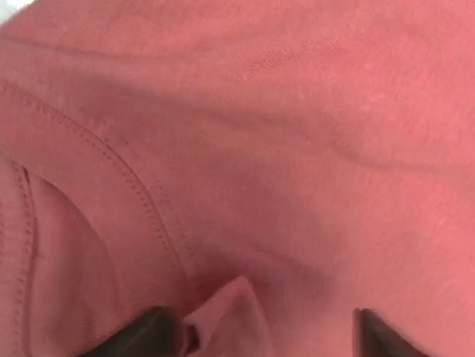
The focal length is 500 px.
how far till the fingertips are even with the t-shirt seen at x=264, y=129
Reply in plain English. Looks like 4.6 centimetres.
